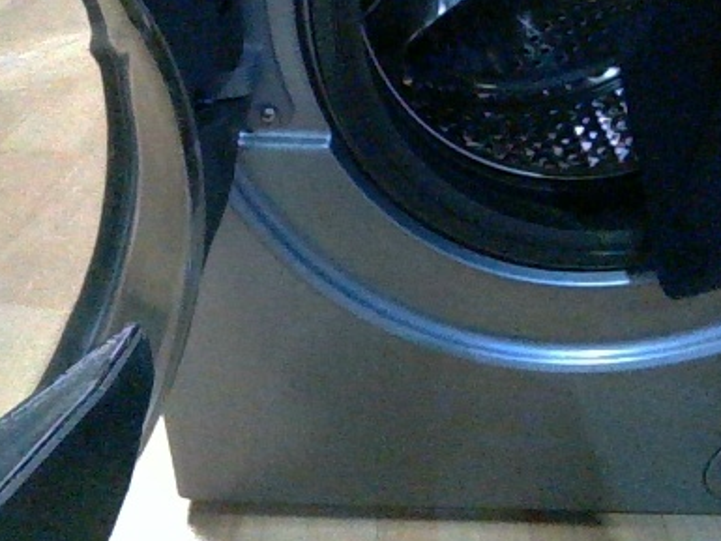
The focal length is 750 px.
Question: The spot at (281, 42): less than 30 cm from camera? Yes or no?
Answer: No

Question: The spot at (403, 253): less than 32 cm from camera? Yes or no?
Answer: No

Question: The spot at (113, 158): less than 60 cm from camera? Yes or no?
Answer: Yes

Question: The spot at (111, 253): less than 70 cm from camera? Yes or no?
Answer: Yes

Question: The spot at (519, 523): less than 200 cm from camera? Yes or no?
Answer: Yes

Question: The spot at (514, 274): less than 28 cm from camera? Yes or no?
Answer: No

